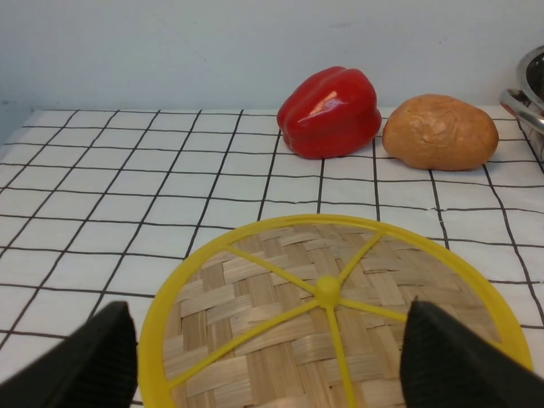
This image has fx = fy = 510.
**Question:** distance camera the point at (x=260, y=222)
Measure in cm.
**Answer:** 37.9 cm

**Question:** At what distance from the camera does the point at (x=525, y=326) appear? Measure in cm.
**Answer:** 30.9 cm

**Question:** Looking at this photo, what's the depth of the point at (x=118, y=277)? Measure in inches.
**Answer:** 13.8 in

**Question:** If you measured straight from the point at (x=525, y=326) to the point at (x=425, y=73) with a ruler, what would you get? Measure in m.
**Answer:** 0.312 m

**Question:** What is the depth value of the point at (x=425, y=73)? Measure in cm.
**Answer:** 54.1 cm

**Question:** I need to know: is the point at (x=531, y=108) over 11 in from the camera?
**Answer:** yes

